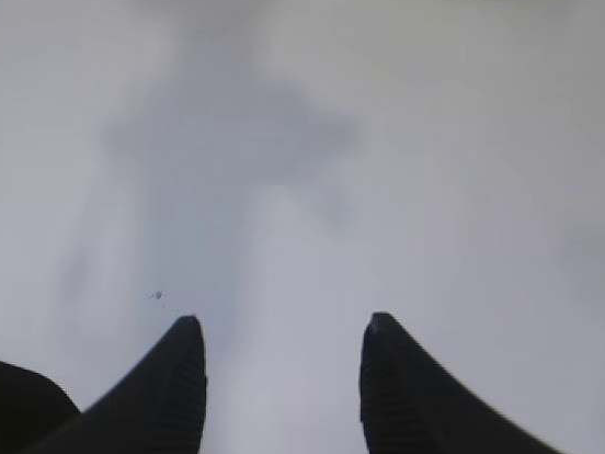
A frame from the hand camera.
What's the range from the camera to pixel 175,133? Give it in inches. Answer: 14.7 in
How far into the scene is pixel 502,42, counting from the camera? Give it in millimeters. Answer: 396 mm
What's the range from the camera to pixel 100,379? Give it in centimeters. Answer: 35.9 cm
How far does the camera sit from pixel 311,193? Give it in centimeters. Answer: 37.8 cm
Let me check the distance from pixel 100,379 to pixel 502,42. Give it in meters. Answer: 0.369 m
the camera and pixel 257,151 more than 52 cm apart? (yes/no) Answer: No
